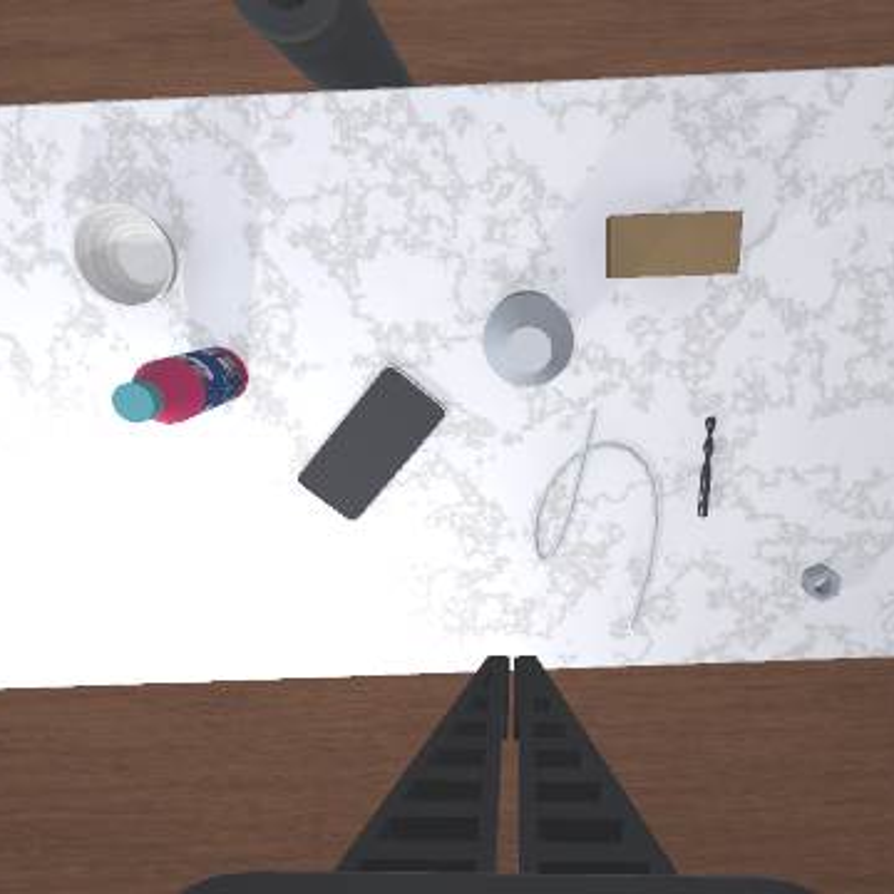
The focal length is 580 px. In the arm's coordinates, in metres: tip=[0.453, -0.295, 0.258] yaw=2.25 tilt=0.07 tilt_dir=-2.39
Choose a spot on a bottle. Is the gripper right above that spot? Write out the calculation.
Bottle: at (527, 338)
Spot straight below the gripper: (521, 381)
Offset right in the image: about 0.004 m
Offset up in the image: about 0.035 m
Image right, in the arm's axes = (cos(yaw), sin(yaw)) = (cos(2.25), sin(2.25)) = (-0.628, 0.778)
Image up, in the arm's axes = (-sin(yaw), cos(yaw)) = (-0.778, -0.628)
Move = offset right * image right + offset up * image up = 0.004 * (-0.628, 0.778) + 0.035 * (-0.778, -0.628) = (-0.030, -0.019) m
Target = tip + move = (0.453, -0.295) + (-0.030, -0.019) = (0.423, -0.314) m
Distance to move = sqrt((-0.030)^2 + (-0.019)^2) = 0.036 m
Lined up (within 0.02 m)? 0.036 >= 0.02, so no
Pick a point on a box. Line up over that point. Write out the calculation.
Box: at (674, 244)
Spot straight below the gripper: (521, 381)
Offset right in the image: about 0.126 m
Offset up in the image: about 0.102 m
Image right, in the arm's axes = (cos(yaw), sin(yaw)) = (cos(2.25), sin(2.25)) = (-0.628, 0.778)
Image up, in the arm's axes = (-sin(yaw), cos(yaw)) = (-0.778, -0.628)
Move = offset right * image right + offset up * image up = 0.126 * (-0.628, 0.778) + 0.102 * (-0.778, -0.628) = (-0.158, 0.034) m
Target = tip + move = (0.453, -0.295) + (-0.158, 0.034) = (0.295, -0.261) m
Distance to move = sqrt((-0.158)^2 + 0.034^2) = 0.162 m
Lined up already (within 0.02 m)? 0.162 >= 0.02, so no
